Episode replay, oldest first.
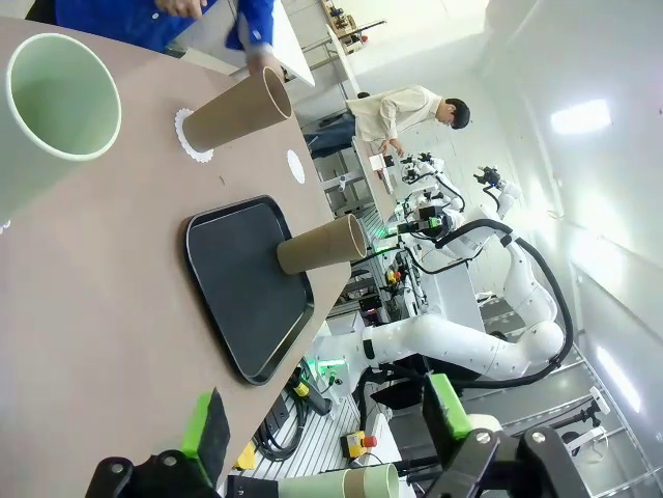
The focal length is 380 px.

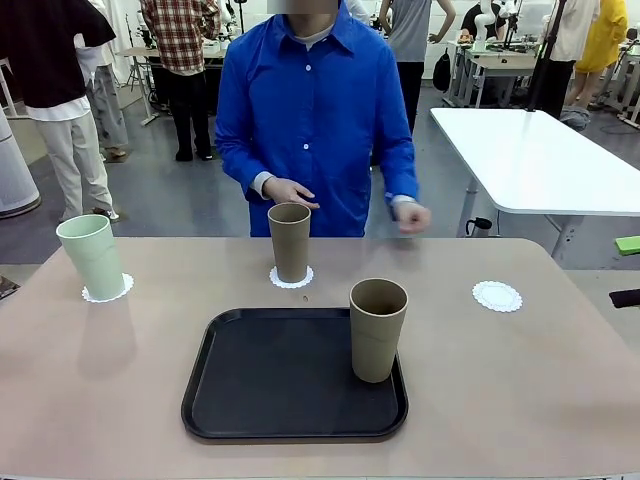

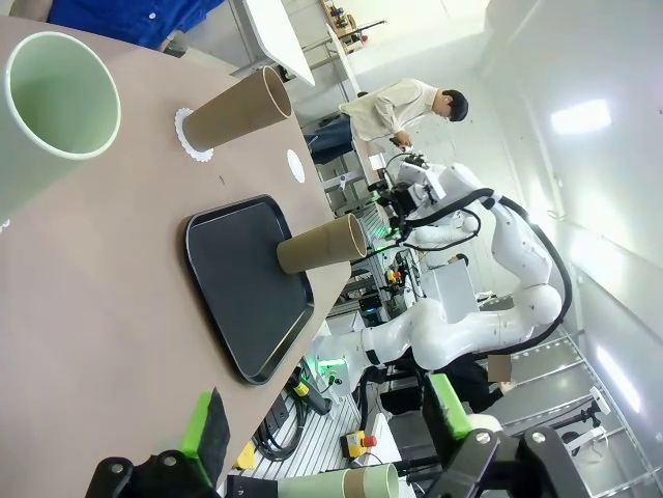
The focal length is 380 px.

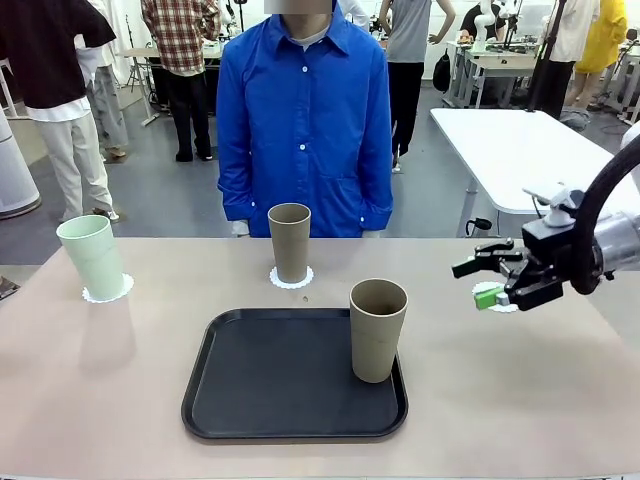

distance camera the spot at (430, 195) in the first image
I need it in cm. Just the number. 106.3
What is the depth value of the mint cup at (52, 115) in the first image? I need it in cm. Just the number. 20.0
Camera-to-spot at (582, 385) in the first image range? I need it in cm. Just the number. 318.9
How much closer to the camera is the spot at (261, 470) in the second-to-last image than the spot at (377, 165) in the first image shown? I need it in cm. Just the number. 195.7
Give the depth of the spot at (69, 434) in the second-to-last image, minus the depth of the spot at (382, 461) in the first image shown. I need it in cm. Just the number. -89.8
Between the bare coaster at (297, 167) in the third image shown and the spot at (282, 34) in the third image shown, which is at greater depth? spot at (282, 34) in the third image shown
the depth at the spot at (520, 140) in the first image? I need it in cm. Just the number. 429.5
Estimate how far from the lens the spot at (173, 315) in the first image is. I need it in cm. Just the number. 41.1
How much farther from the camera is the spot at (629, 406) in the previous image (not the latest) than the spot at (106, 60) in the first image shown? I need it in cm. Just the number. 225.5
